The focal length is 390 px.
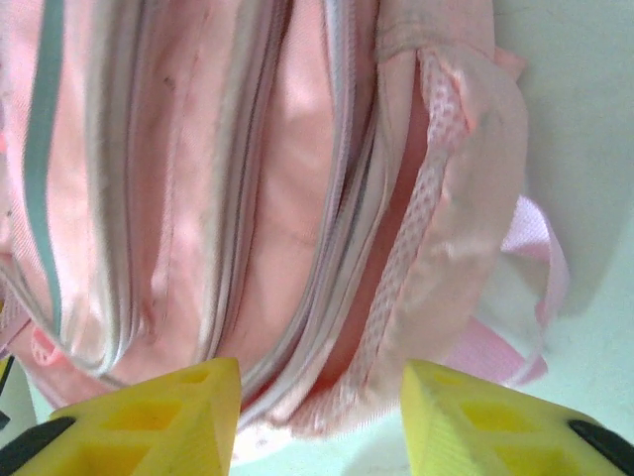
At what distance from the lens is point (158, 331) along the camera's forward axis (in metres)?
0.171

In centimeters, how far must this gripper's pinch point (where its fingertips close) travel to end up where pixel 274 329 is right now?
4.4

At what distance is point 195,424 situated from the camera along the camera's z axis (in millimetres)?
65

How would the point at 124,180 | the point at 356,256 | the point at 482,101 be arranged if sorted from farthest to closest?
the point at 124,180 → the point at 356,256 → the point at 482,101

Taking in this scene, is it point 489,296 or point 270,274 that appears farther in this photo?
point 489,296

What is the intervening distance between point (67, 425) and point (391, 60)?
0.363ft

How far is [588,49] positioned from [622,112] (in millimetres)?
24

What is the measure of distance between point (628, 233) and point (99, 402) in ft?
0.521

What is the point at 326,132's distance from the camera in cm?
11.7

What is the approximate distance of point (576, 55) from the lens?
0.423 ft

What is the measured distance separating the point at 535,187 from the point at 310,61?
9.4 cm

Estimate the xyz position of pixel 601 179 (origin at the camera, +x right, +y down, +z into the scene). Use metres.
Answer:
(0.097, -0.020, 0.131)

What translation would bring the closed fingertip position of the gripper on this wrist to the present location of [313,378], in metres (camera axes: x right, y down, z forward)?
(-0.002, 0.012, 0.033)

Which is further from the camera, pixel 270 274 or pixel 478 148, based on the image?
pixel 270 274

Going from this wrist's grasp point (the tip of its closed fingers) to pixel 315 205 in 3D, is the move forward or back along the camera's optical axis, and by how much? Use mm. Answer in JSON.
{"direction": "forward", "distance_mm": 29}

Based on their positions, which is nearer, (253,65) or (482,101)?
(482,101)

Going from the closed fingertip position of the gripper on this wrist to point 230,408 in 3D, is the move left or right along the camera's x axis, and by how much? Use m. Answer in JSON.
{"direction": "left", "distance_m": 0.020}

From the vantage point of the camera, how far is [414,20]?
0.105m

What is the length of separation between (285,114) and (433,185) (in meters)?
0.053

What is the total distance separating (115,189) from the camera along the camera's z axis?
13.9cm

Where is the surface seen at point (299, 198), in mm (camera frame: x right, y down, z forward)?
(-5, -13, 127)

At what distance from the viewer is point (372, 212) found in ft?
0.378

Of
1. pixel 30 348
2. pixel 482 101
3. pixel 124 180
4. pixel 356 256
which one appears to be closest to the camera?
pixel 482 101

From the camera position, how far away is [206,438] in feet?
0.229

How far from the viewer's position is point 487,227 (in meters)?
0.105

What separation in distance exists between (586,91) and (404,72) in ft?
0.231

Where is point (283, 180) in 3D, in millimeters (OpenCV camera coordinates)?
(-10, -19, 130)
